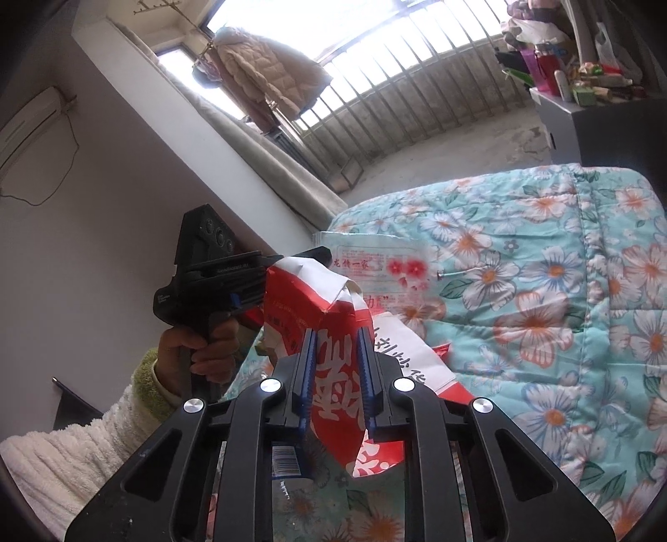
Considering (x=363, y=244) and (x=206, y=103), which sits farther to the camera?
(x=206, y=103)

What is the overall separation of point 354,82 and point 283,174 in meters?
1.120

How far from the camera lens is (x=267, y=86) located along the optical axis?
4.297 feet

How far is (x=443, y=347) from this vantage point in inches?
8.27

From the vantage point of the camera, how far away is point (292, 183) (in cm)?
136.2

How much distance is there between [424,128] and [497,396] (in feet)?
7.100

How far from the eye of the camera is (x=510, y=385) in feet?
0.516

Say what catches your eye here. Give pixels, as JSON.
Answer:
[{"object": "bed", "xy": [562, 258]}]

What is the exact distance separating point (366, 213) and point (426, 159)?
1430mm

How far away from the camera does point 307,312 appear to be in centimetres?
13.1

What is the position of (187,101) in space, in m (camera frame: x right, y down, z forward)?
(-0.826, -0.926, 0.959)

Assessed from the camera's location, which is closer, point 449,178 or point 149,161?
point 149,161

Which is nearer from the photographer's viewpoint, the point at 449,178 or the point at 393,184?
the point at 449,178

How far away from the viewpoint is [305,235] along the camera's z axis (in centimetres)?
149.7

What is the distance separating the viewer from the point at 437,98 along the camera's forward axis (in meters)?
1.539

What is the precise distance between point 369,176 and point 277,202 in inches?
38.78

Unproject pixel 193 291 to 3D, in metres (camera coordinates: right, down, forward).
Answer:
(-0.124, 0.014, 0.190)

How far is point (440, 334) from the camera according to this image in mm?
235
